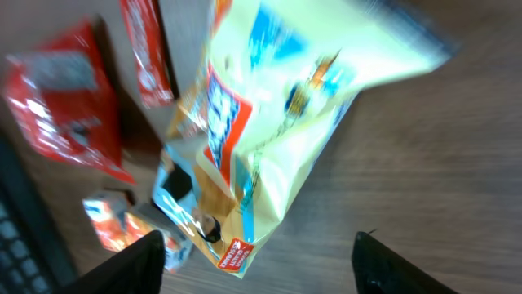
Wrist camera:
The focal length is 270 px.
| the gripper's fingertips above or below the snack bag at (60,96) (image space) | below |
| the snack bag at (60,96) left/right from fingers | 16.8 cm left |
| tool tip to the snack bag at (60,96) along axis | 14.6 cm |
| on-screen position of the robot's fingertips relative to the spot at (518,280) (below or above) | above |
